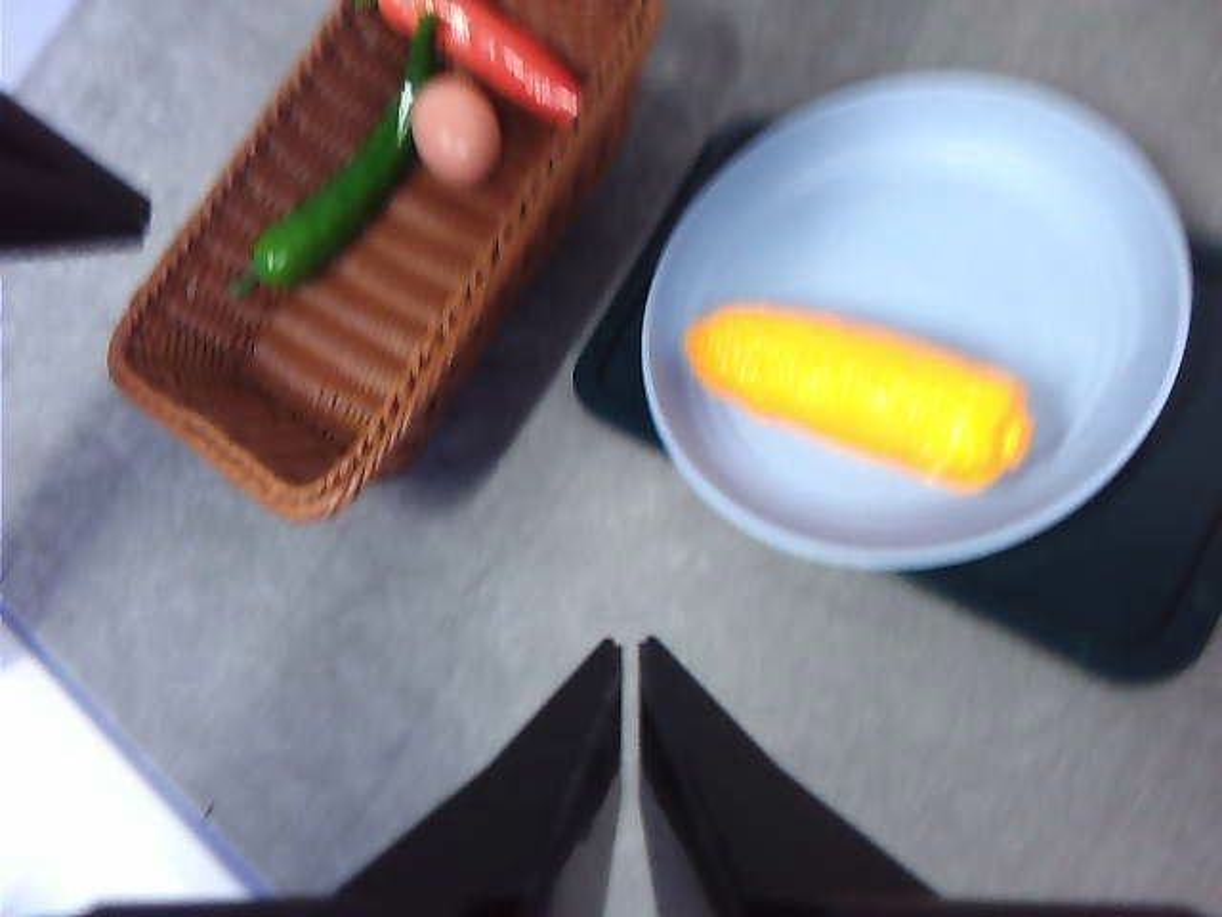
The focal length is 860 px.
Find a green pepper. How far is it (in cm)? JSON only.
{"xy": [333, 209], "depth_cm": 45.6}
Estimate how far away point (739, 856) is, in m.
0.069
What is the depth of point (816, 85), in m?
0.414
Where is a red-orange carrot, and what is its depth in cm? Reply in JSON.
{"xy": [487, 48], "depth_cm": 43.3}
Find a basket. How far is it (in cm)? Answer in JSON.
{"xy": [325, 363], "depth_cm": 45.8}
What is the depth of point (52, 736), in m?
0.452
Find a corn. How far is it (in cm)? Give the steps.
Position in the image: (862, 394)
Edges: (695, 326), (1026, 448)
Apparent size = sqrt((1026 - 695)^2 + (448 - 326)^2) = 353 px
True size: about 13.2 cm
Distance from the camera = focal length * true size / apparent size = 860 * 13.2 / 353 = 32.2 cm
